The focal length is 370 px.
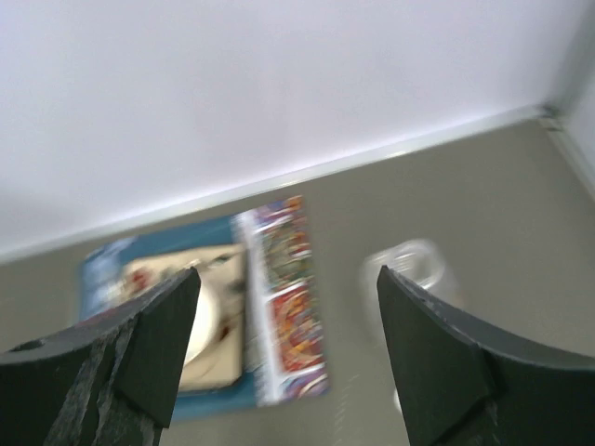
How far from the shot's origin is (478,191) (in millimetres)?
542

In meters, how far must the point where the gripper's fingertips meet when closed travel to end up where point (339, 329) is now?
0.37

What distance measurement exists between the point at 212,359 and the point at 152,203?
1.059 ft

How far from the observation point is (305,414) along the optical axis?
1.500ft

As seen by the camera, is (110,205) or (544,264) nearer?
(544,264)

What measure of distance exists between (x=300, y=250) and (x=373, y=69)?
0.912 feet

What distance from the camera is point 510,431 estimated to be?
6.3 cm

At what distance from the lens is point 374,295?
50.6cm

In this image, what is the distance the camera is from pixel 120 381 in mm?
80

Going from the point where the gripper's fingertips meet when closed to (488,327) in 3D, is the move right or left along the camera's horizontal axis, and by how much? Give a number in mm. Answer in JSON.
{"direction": "right", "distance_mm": 51}

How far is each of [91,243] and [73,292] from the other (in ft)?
0.31

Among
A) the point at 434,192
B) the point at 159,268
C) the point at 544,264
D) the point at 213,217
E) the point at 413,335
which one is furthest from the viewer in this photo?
the point at 213,217

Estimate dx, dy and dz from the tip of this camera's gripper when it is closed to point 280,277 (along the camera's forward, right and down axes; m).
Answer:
(0.399, -0.022, 0.057)

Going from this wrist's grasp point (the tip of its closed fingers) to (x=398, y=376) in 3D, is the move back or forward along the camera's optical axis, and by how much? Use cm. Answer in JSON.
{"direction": "back", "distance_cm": 2.8}

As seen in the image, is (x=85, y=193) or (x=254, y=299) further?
(x=85, y=193)

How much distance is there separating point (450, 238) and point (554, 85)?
0.30m

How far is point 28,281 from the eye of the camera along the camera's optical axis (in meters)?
0.68

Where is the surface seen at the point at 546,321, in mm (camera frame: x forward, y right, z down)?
(440, 304, 117)

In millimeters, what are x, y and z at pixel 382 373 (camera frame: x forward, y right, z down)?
(458, 108, 186)

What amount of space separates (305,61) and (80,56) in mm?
271

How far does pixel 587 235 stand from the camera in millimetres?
476

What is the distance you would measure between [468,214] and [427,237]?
7.0 centimetres

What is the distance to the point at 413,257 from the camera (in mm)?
297

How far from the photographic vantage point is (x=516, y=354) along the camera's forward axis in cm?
6.9

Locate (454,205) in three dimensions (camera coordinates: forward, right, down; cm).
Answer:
(54.0, 23.3, -3.0)

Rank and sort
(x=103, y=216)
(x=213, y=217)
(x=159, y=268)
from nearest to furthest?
(x=159, y=268) < (x=213, y=217) < (x=103, y=216)

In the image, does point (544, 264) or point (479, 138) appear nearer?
point (544, 264)
